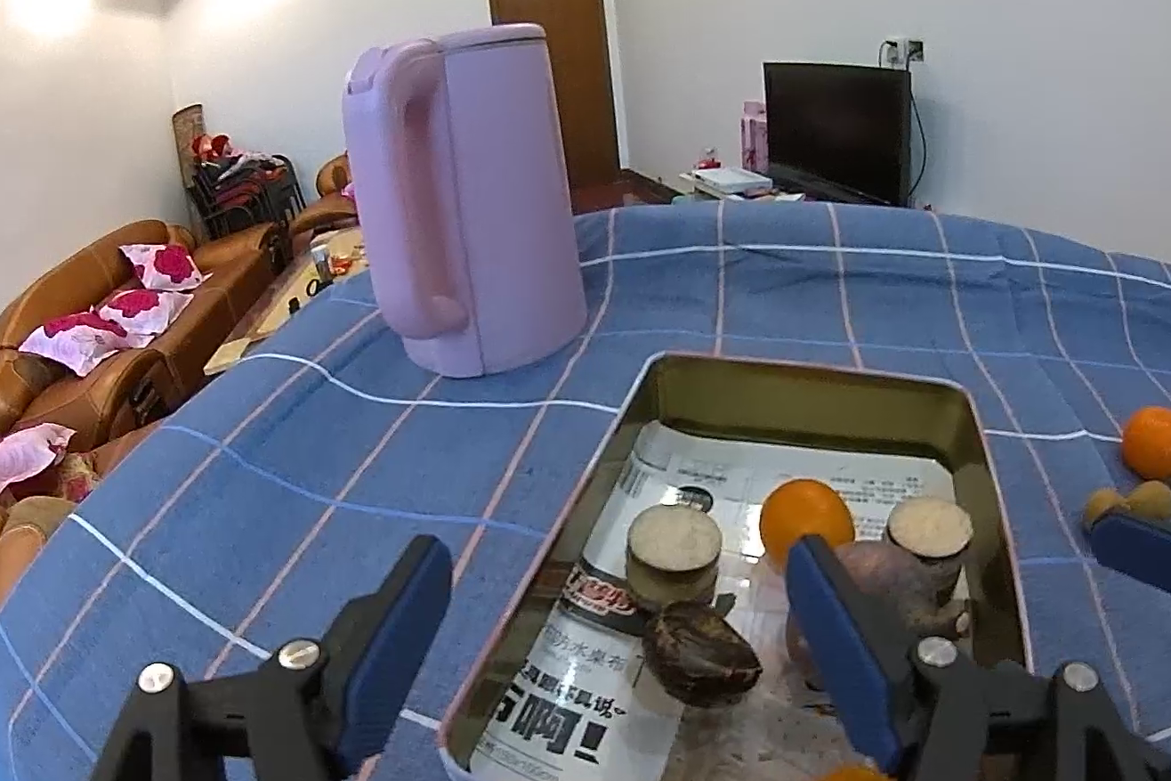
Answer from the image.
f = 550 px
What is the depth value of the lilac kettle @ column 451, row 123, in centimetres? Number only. 25.9
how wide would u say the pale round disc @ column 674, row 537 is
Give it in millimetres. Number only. 32
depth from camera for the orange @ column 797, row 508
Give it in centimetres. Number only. 18.4
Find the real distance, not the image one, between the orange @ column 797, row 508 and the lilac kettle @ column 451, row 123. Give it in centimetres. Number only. 25.5
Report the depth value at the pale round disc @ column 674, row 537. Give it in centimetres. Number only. 17.9
